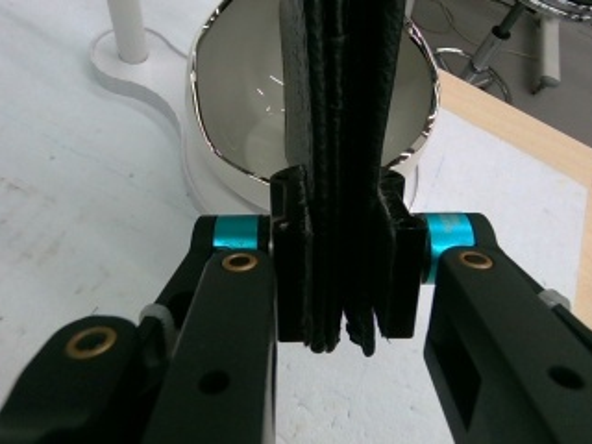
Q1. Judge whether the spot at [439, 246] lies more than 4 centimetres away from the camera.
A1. Yes

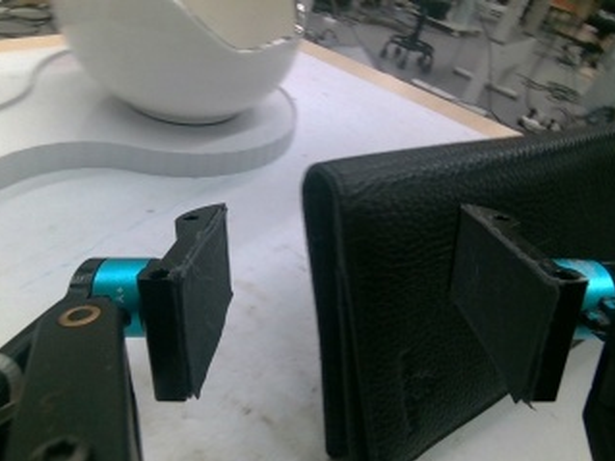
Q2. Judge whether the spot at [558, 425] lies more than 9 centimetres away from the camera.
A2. Yes

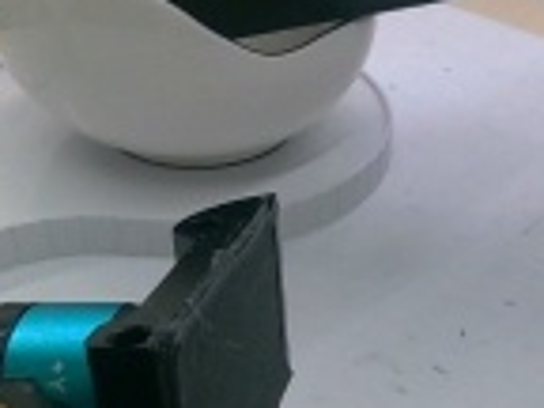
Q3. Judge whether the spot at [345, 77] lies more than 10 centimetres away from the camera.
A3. Yes

